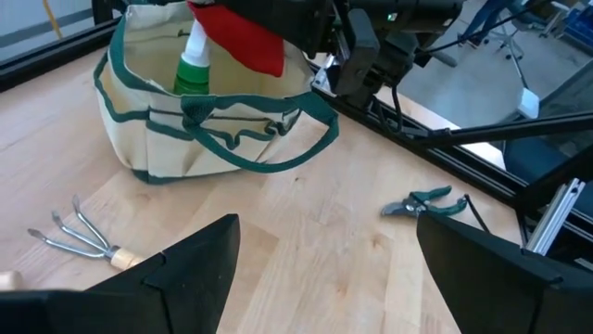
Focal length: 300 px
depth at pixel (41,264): 25 centimetres
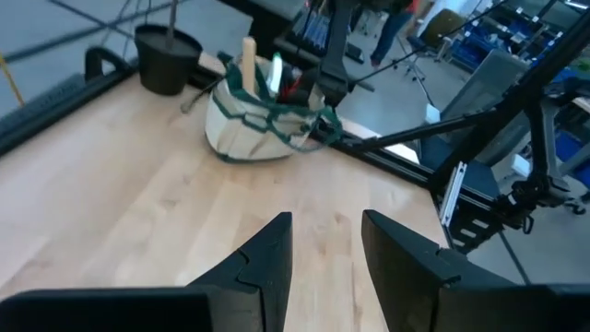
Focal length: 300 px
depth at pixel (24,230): 31 centimetres
